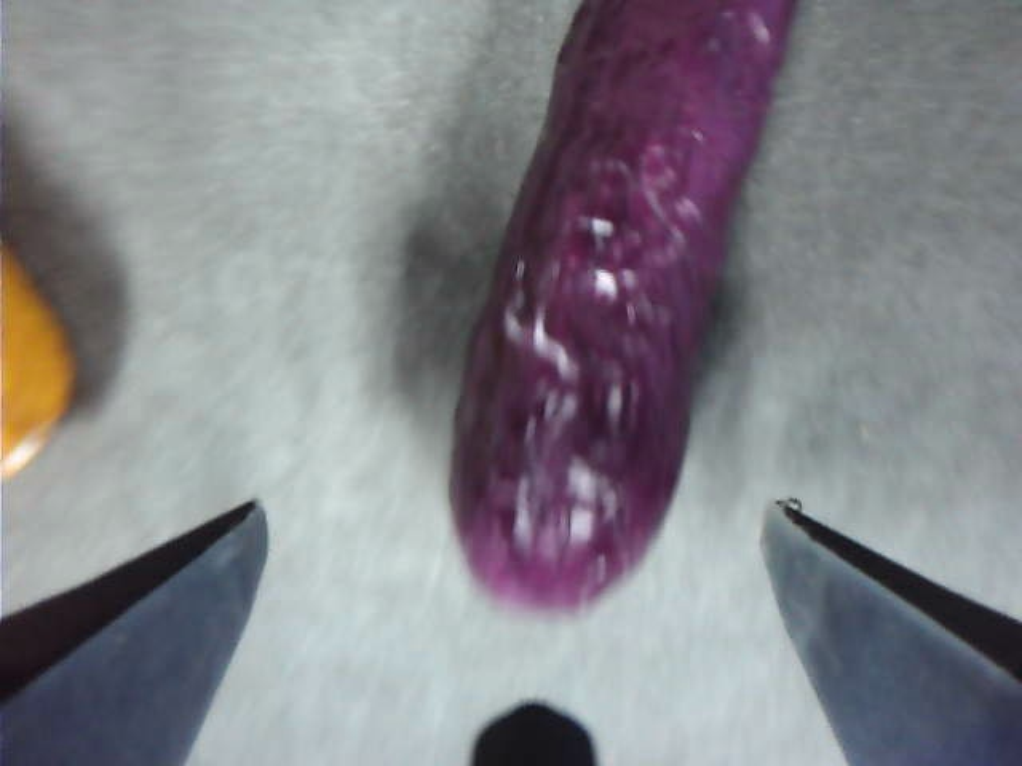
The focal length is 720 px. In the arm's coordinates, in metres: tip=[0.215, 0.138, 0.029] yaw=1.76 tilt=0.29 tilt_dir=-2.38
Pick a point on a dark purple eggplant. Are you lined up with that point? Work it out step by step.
Dark purple eggplant: pixel (583, 350)
Where the gripper would land: (523, 519)
Error right in the image ≈ 0.011 m
Error up in the image ≈ 0.032 m
Image right, in the arm's axes = (cos(yaw), sin(yaw)) = (cos(1.76), sin(1.76)) = (-0.188, 0.982)
Image up, in the arm's axes = (-sin(yaw), cos(yaw)) = (-0.982, -0.188)
Move = error right · image right + error up · image up = 0.011 · (-0.188, 0.982) + 0.032 · (-0.982, -0.188) = (-0.033, 0.005) m
Target = tip + move = (0.215, 0.138) + (-0.033, 0.005) = (0.182, 0.143) m
Distance to move = √((-0.033)² + 0.005²) = 0.033 m
Lined up (within 0.02 m)? 0.033 ≥ 0.02, so no
